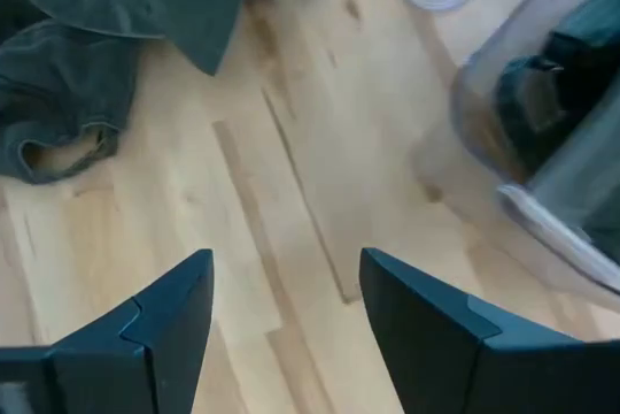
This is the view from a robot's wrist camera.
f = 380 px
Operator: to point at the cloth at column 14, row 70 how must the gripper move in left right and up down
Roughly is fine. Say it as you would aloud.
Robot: left by eighteen centimetres; up by five centimetres
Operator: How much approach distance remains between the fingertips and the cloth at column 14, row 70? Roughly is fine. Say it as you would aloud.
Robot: eighteen centimetres
